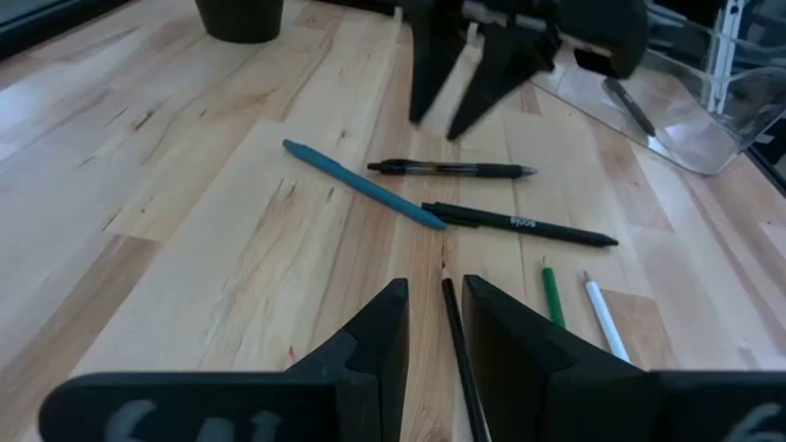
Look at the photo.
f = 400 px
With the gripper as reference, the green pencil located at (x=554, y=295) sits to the right.
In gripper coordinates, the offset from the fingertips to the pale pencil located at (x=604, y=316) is 12 cm to the right, 8 cm down and 11 cm forward.
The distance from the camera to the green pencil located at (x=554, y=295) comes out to 25 cm.
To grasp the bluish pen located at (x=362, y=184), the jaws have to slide left.
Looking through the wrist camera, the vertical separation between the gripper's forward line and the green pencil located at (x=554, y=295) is 7 cm down.
